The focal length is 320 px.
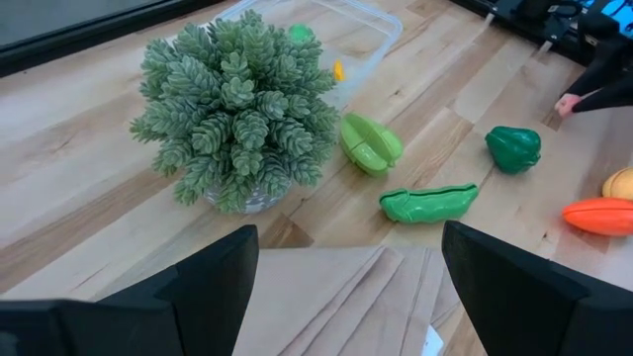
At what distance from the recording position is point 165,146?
0.666ft

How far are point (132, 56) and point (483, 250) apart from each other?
43.4 centimetres

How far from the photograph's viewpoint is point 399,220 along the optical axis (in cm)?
28.8

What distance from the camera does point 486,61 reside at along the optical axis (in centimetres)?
49.6

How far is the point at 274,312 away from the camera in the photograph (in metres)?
0.218

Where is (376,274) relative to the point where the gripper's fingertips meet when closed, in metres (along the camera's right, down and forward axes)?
(0.033, 0.053, 0.137)

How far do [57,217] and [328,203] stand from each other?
0.227 meters

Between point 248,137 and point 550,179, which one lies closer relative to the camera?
point 248,137

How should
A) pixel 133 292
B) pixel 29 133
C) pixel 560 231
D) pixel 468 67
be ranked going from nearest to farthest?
pixel 133 292, pixel 29 133, pixel 560 231, pixel 468 67

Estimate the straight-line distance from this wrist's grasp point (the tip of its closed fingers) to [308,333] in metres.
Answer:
0.132

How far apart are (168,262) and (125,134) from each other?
147 millimetres

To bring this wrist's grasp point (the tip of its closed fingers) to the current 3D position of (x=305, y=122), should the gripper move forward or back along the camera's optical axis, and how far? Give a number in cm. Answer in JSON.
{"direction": "forward", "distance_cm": 11.2}

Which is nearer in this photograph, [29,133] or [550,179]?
[29,133]

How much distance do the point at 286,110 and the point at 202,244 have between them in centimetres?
13.5

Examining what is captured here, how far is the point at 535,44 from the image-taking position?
0.553m

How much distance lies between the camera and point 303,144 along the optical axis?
0.671 feet

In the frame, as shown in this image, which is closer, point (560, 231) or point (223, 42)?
point (223, 42)

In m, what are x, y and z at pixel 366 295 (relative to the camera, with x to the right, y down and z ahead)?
(0.034, 0.084, 0.237)

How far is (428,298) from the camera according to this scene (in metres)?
0.242

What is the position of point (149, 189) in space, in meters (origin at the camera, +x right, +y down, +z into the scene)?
(-0.152, 0.007, 0.284)

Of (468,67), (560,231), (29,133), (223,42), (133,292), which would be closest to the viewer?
(133,292)

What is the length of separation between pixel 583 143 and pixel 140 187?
522mm

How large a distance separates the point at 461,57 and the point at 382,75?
0.154 m

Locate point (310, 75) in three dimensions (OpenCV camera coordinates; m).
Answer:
(-0.007, -0.074, 0.223)

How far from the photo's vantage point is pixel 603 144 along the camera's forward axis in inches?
16.52

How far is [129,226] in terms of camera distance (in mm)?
262

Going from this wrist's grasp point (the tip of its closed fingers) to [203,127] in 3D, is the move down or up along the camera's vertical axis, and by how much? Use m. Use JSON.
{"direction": "up", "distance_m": 0.052}
